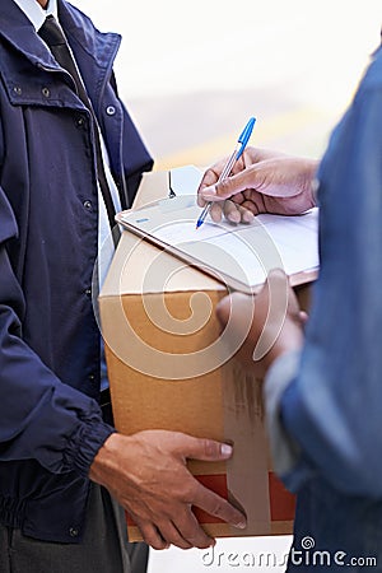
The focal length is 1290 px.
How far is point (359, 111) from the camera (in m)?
1.084
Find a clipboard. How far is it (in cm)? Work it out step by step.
Pixel: (231, 242)
Endpoints: (116, 219), (317, 260)
Span in pixels = sqrt((317 - 116)**2 + (260 - 219)**2) = 205 px
True span ~ 22.6 cm
Depth = focal length * true span / span in pixels = 1290 * 22.6 / 205 = 142.2 cm
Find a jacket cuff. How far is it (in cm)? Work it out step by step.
Pixel: (87, 443)
Endpoints: (70, 470), (101, 418)
Span in pixels = sqrt((101 - 70)**2 + (470 - 418)**2) = 61 px
True span ~ 6.6 cm
Depth = focal length * true span / span in pixels = 1290 * 6.6 / 61 = 139.6 cm
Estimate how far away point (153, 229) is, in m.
1.476
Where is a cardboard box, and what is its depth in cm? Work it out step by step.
Pixel: (186, 377)
Endpoints: (120, 242), (262, 532)
Span in pixels = sqrt((262 - 120)**2 + (532 - 242)**2) = 323 px
True span ~ 34.2 cm
Depth = focal length * true span / span in pixels = 1290 * 34.2 / 323 = 136.6 cm
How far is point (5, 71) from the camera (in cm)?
146.4
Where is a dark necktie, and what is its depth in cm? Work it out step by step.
Pixel: (69, 66)
Endpoints: (49, 15), (117, 237)
Span in pixels = sqrt((117 - 49)**2 + (237 - 15)**2) = 232 px
True span ~ 28.4 cm
Depth = focal length * true span / span in pixels = 1290 * 28.4 / 232 = 157.9 cm
